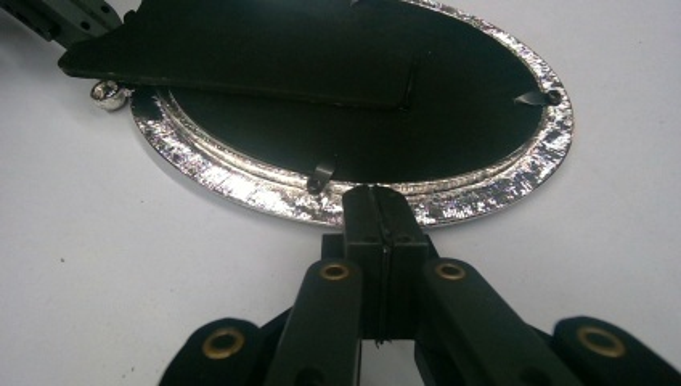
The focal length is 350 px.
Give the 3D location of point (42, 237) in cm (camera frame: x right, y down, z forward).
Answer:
(-9.6, 1.4, 11.2)

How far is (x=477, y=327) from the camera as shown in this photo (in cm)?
5.3

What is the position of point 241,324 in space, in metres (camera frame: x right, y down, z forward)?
(-0.016, 0.022, 0.057)

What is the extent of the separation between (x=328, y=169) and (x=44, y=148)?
11.2cm

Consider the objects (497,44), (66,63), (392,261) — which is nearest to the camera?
(392,261)

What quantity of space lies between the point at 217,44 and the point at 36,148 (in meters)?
0.078

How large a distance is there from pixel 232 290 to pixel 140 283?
0.092ft

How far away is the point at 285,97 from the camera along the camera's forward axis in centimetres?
12.0

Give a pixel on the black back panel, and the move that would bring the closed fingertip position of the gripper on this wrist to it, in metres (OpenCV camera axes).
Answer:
(281, 57), offset (-0.031, -0.059, 0.023)

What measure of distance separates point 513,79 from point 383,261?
4.06 inches

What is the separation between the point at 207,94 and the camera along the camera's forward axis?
123 millimetres

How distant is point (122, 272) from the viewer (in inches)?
4.20

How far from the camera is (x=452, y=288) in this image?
62 mm

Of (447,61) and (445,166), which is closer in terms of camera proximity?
(445,166)

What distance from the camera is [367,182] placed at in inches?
3.92

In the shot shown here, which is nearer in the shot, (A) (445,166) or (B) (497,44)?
(A) (445,166)

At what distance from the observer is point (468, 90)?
0.128 meters

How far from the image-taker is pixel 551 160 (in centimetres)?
12.5
